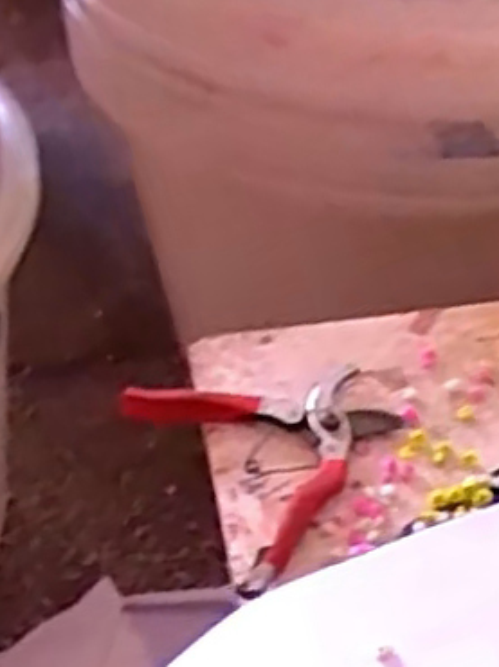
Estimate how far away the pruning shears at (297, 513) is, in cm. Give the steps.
Edges: (127, 387), (261, 593)
True size across the view ~ 15.6 cm
Apparent size = sqrt((261 - 127)**2 + (593 - 387)**2) = 246 px
Focal length ~ 1100 px
Depth = focal length * true size / apparent size = 1100 * 15.6 / 246 = 69.8 cm
